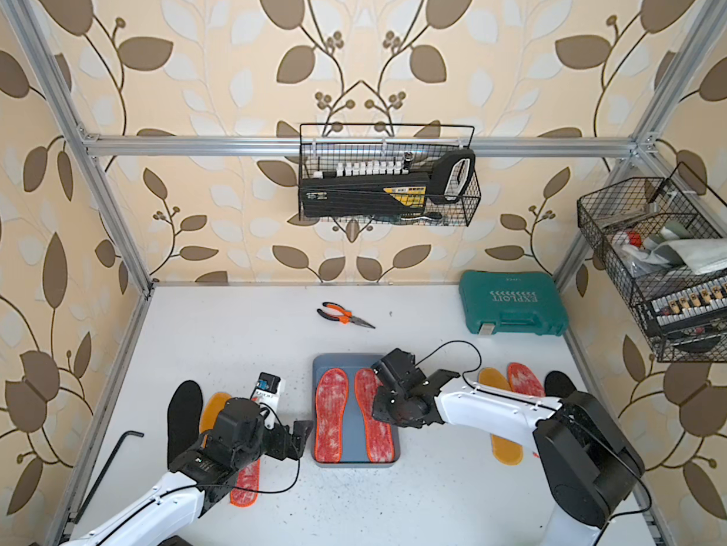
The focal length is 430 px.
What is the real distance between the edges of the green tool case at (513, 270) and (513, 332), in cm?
17.8
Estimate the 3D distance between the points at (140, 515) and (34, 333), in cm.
48.9
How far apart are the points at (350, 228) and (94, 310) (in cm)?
65.9
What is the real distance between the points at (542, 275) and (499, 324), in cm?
26.7
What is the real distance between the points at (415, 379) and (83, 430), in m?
0.754
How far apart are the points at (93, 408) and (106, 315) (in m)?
0.227
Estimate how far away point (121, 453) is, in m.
0.925
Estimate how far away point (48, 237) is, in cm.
85.6
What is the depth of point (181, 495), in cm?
56.2
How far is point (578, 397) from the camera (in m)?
0.516
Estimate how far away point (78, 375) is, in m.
0.963
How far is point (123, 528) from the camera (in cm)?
49.1
